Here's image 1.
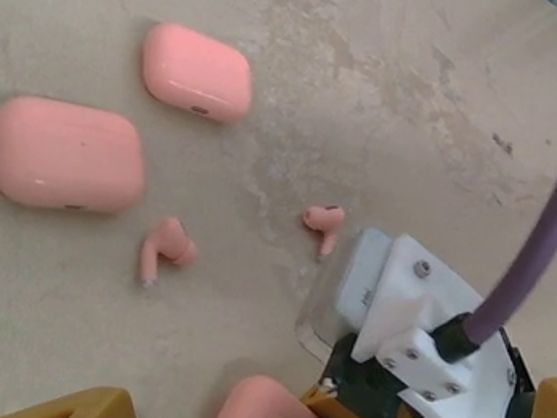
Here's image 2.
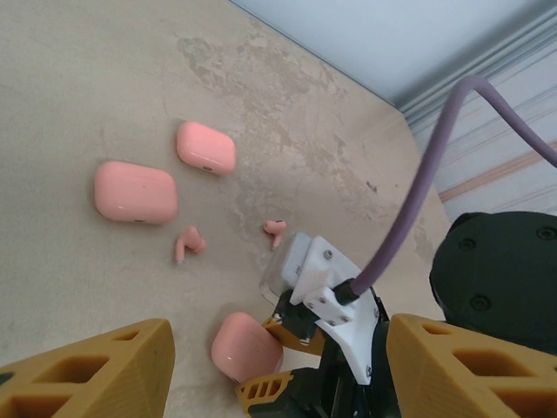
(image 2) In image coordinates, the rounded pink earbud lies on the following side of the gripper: left.
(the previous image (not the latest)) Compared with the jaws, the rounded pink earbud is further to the left in the image.
